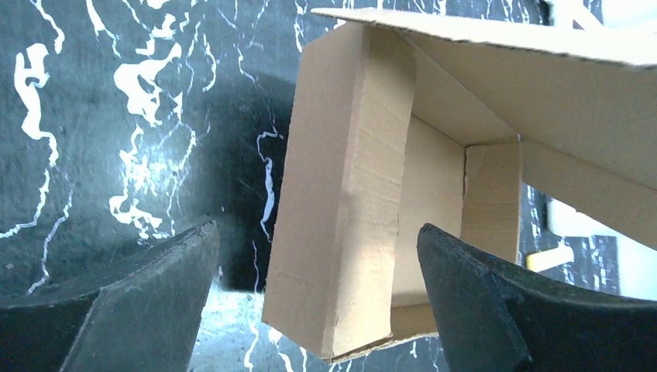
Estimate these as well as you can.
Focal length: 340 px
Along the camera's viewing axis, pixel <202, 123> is 23.3 cm out.
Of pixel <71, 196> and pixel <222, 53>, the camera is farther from pixel <222, 53>.
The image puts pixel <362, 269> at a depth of 17.3 cm.
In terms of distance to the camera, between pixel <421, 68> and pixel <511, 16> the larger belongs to pixel <511, 16>.
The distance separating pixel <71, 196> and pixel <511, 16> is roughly 56.9 cm.
